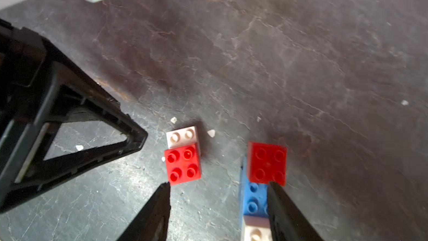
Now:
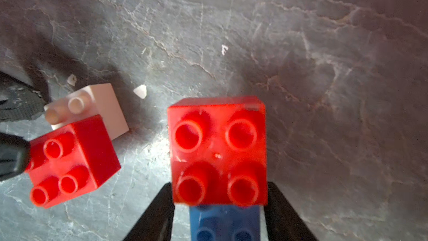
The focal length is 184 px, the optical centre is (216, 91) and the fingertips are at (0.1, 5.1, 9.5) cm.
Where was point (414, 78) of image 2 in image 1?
[348, 149]
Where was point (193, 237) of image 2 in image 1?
[246, 206]
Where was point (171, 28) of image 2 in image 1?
[233, 103]
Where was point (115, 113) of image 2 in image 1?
[198, 143]
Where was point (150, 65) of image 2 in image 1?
[219, 120]
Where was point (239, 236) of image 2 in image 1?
[266, 210]
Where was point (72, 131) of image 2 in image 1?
[193, 147]
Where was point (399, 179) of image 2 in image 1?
[343, 204]
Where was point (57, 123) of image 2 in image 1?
[176, 142]
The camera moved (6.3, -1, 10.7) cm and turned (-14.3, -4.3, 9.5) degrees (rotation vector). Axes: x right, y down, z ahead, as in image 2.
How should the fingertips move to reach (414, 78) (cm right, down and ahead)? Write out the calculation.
Same point in image 1: (348, 149)
Lens distortion: small
Corrected for the turn = (348, 149) rotated by (14.3, 4.3, -9.5) degrees = (370, 79)
Disparity in x = 370 - 414 = -44 px
Pixels from centre = 370 - 216 = 154 px
Depth = (focal length * move right - pixels from centre * move ahead) / disparity = (184 * 6.3 - 154 * 10.7) / (-44) = (1159.2 - 1647.8) / (-44) = -488.6 / (-44) = 11.1 cm
Right of the camera = (x - centre x) * depth / focal length = (414 - 216) * 11.1 / 184 = 11.9 cm
Down from the camera = (y - centre y) * depth / focal length = (78 - 91) * 11.1 / 184 = -0.8 cm
Offset = (right, down, depth) - fingertips = (11.9, -0.8, 11.1) - (0.1, 5.1, 9.5) = (11.8, -5.9, 1.6) cm
Between the fingers? no
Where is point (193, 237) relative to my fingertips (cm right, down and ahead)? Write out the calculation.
Same point in image 1: (246, 206)
Lens distortion: small
Corrected for the turn = (246, 206) rotated by (14.3, 4.3, -9.5) degrees = (270, 145)
Disparity in y = 145 - 237 = -92 px
Pixels from centre = 145 - 91 = 54 px
Depth = (focal length * move down - pixels from centre * move ahead) / disparity = (184 * (-1) - 54 * 10.7) / (-92) = (-184 - 577.8) / (-92) = -761.8 / (-92) = 8.3 cm
Right of the camera: about -1.0 cm
Down from the camera: about 6.2 cm
Offset = (right, down, depth) - fingertips = (-1.0, 6.2, 8.3) - (0.1, 5.1, 9.5) = (-1.1, 1.1, -1.2) cm
Between the fingers? yes
